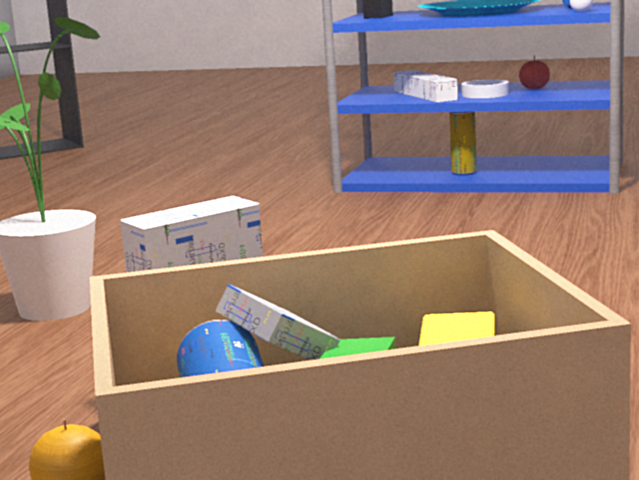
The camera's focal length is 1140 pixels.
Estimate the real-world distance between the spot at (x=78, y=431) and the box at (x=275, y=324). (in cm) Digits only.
26.0
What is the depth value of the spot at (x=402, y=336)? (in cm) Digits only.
114.3
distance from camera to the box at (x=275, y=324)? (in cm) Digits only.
97.1
